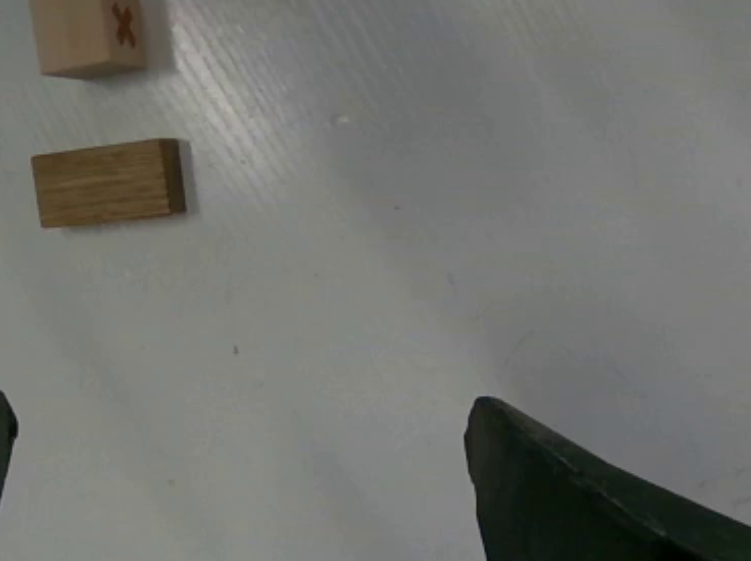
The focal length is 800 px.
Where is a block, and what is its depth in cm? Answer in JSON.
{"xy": [119, 183], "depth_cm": 31.1}
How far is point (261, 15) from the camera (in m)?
0.294
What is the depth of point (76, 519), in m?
0.367
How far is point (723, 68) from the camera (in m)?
0.250
